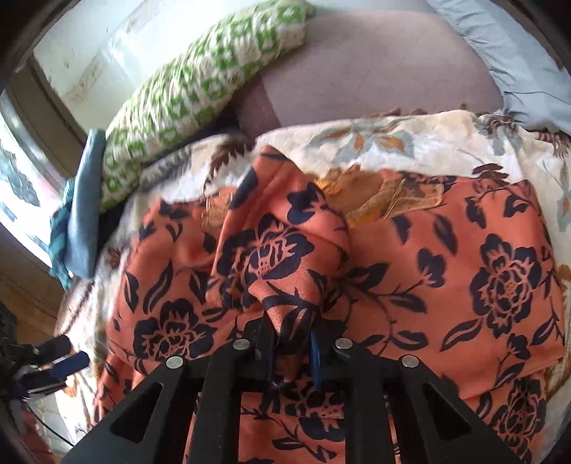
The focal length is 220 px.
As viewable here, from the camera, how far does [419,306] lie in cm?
12.0

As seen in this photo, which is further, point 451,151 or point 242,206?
point 451,151

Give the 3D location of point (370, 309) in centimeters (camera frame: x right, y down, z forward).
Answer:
(5.1, 4.2, 12.9)

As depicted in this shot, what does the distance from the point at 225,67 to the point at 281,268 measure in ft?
1.097

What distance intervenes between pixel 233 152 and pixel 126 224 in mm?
267

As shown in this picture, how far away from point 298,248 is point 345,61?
0.356m

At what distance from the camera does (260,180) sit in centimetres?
12.2

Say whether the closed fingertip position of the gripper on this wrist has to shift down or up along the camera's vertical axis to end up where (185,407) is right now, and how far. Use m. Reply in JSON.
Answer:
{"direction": "down", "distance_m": 0.020}

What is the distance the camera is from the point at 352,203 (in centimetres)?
18.2

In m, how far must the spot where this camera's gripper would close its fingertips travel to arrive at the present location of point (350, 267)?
0.046

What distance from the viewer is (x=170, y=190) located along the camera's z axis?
1.162 ft

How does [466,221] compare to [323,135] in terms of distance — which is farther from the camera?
[323,135]

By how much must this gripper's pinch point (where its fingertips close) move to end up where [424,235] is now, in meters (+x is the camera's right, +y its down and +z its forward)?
(0.092, -0.042, 0.002)

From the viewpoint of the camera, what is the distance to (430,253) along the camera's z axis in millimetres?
127

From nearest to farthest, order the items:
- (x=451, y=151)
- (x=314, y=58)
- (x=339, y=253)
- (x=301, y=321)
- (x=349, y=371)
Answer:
(x=349, y=371)
(x=301, y=321)
(x=339, y=253)
(x=451, y=151)
(x=314, y=58)

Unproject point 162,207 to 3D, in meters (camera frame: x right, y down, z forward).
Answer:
(-0.117, -0.033, 0.175)

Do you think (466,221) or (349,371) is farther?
(466,221)

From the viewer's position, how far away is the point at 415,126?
0.242 metres

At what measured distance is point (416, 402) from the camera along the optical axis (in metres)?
0.046

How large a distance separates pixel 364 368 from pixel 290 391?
0.185 feet

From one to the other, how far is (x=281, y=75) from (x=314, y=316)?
1.266 feet

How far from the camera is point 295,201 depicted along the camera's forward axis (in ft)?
0.400

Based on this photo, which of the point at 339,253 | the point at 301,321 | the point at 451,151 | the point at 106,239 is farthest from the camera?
the point at 106,239

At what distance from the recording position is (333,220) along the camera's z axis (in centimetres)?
11.5

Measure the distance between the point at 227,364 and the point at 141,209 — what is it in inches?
15.95

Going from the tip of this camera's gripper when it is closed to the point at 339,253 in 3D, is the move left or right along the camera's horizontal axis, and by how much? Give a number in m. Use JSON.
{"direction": "right", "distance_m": 0.025}

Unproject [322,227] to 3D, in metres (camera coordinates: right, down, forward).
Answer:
(0.017, -0.008, 0.113)
